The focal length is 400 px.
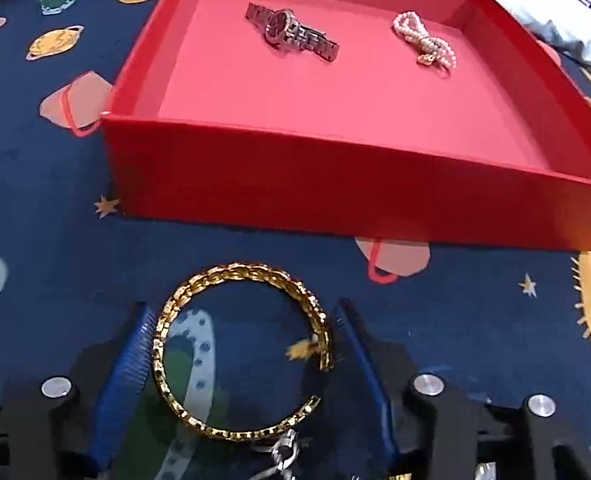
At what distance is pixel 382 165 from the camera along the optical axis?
122 millimetres

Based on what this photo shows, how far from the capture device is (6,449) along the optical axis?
5.8 cm

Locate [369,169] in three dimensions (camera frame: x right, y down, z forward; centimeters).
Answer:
(2.4, -2.2, 12.4)

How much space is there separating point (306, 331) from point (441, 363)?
0.05 m

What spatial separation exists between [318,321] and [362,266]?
0.103 feet

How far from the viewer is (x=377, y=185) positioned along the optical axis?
0.13 meters

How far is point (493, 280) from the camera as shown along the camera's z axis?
16.2 cm

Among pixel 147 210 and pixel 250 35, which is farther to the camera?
pixel 250 35

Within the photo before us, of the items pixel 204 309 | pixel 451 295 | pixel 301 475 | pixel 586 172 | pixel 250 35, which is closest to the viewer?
pixel 301 475

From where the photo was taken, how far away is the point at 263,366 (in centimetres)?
12.6

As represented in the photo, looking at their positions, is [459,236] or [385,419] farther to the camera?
[459,236]

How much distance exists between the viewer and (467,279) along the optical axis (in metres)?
0.16

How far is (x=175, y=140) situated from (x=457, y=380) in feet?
0.42

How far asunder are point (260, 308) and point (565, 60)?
1.502 feet

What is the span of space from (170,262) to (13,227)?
6.7 cm

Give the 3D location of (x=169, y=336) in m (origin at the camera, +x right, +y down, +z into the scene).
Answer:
(-0.040, 0.032, 0.124)

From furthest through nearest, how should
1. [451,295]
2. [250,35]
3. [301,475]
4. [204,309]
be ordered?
[250,35] → [451,295] → [204,309] → [301,475]

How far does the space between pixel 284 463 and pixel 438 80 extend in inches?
9.50

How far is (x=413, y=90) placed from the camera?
232mm

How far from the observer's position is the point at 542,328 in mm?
154

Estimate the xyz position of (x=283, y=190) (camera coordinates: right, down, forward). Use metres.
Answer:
(-0.004, -0.016, 0.132)

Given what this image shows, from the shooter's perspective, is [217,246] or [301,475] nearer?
[301,475]

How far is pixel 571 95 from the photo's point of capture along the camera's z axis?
7.68 inches
